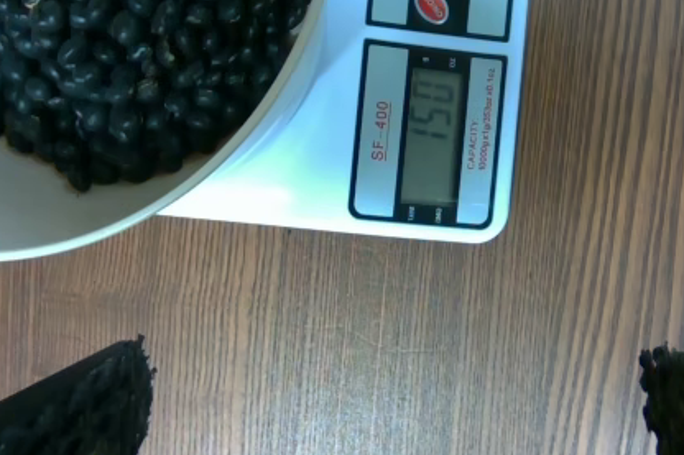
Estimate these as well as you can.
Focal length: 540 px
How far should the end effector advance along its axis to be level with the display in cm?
11.7

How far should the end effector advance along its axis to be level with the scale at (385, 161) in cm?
11.5

